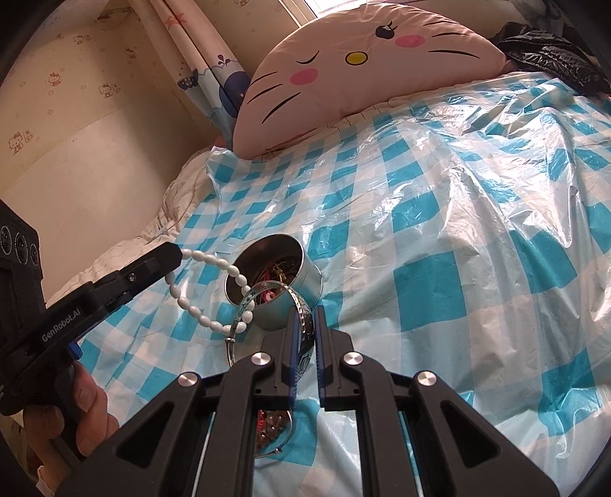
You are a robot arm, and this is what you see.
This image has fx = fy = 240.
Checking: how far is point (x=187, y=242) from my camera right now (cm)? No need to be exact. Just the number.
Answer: 53
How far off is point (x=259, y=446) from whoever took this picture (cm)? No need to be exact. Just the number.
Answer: 14
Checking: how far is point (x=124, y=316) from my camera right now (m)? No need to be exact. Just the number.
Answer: 0.34
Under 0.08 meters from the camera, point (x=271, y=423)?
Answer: No
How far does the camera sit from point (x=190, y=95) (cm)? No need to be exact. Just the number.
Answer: 73
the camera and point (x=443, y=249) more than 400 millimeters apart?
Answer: No
